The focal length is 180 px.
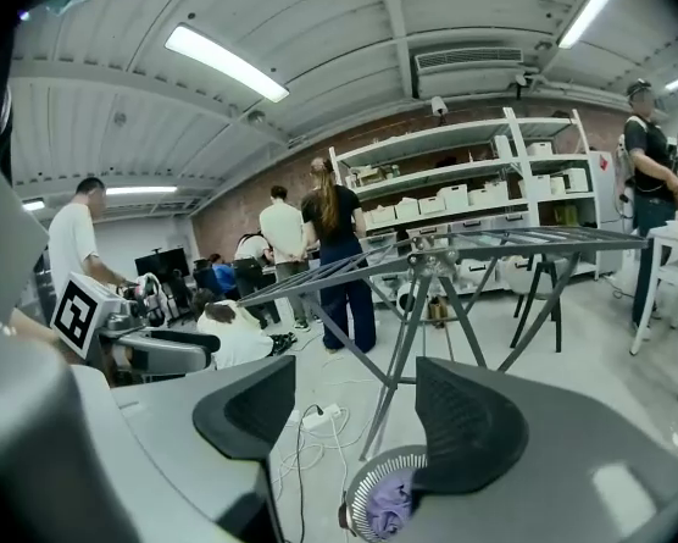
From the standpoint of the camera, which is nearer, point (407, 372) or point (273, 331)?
point (407, 372)

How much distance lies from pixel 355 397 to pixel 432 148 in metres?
2.695

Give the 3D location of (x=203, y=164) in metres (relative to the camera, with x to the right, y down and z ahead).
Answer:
(-2.507, -1.927, 2.668)

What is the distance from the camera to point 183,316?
3815 millimetres

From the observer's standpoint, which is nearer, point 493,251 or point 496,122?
point 493,251

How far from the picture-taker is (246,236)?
2458 mm

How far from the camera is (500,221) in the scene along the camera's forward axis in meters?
1.351

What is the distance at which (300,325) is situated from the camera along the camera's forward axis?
212.7 centimetres

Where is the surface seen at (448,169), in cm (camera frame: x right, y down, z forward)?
(105.0, -100.0, 147.3)

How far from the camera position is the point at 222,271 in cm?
263.2

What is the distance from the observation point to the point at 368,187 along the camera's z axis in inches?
72.10

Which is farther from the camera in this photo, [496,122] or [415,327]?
[496,122]

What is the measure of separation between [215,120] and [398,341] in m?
3.161

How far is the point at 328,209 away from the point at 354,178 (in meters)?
1.072

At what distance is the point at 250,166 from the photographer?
3051 millimetres

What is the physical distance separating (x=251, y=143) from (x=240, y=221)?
5.069ft

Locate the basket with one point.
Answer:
(367, 480)

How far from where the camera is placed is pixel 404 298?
5.413 feet
